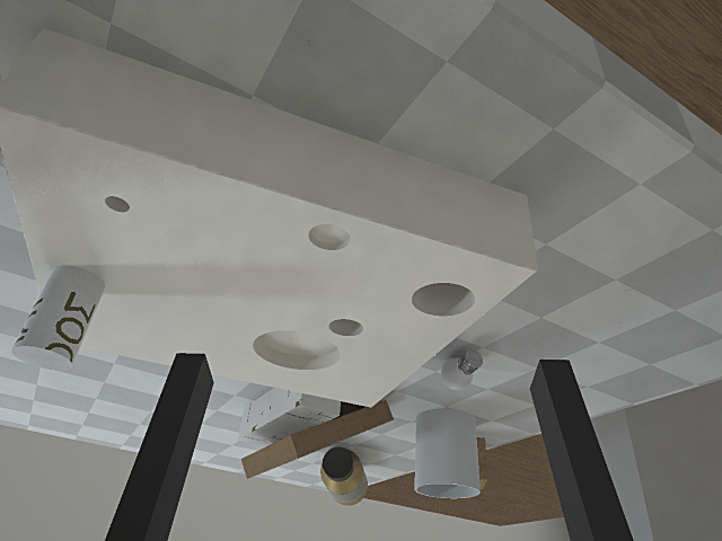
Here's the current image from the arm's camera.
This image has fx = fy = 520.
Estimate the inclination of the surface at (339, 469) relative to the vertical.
0°
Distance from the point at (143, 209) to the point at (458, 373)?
9 inches
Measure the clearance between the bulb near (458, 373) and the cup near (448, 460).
3 inches
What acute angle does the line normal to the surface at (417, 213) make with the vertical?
90°
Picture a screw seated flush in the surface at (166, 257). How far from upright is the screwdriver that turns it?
0°
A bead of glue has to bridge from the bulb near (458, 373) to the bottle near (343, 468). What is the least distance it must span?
8 inches
